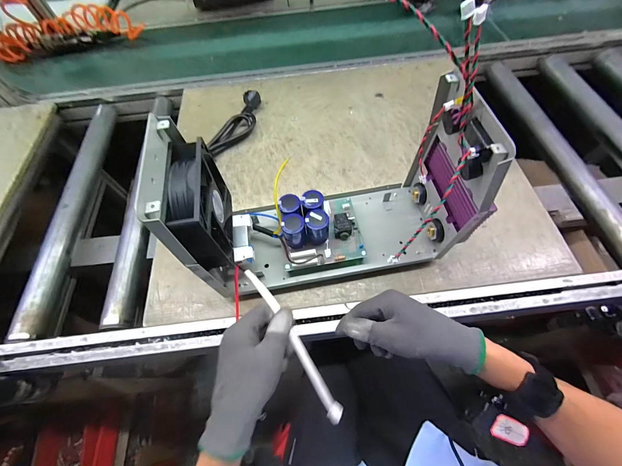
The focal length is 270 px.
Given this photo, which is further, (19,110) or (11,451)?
(19,110)

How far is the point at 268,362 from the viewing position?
28.8 centimetres

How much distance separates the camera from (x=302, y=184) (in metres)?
0.540

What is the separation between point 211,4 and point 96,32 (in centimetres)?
36.5

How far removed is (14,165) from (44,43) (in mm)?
474

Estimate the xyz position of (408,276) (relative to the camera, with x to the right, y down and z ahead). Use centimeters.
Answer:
(15.6, 6.9, 43.7)

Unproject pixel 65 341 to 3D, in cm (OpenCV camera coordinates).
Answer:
(-38.0, 16.8, 42.4)

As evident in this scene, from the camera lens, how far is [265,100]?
0.668 metres

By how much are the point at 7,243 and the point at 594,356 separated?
1402 mm

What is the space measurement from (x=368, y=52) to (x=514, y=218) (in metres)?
0.613

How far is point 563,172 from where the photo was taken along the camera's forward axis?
57.1cm

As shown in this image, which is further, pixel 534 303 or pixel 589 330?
pixel 589 330

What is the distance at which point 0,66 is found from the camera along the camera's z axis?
840 mm

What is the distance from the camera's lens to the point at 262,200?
527mm

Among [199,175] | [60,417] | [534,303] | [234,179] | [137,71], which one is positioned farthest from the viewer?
[137,71]

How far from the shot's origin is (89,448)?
0.622 metres

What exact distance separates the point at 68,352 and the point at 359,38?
99.3 cm

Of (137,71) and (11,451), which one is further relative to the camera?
(137,71)

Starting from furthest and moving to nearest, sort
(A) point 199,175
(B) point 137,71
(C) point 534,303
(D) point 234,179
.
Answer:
1. (B) point 137,71
2. (D) point 234,179
3. (C) point 534,303
4. (A) point 199,175

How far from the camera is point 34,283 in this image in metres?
0.494

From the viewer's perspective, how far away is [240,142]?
60.7 cm

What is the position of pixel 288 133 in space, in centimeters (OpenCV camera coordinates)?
(-5.1, -22.1, 60.8)

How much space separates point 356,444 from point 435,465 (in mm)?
117
